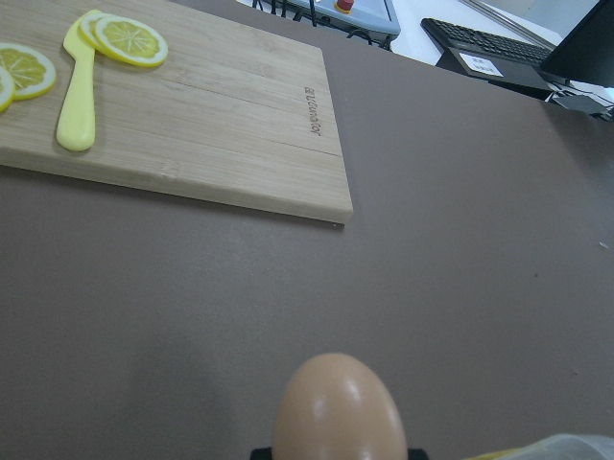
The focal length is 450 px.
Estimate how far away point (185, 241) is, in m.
0.299
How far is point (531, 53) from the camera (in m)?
1.010
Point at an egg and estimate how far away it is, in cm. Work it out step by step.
Position in the image: (338, 414)
Edges: (279, 406), (395, 406)
Apparent size = 395 - 279 = 116 px
Real size ~ 3.9 cm
Depth = focal length * real size / apparent size = 450 * 3.9 / 116 = 15.1 cm
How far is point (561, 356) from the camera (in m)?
0.367
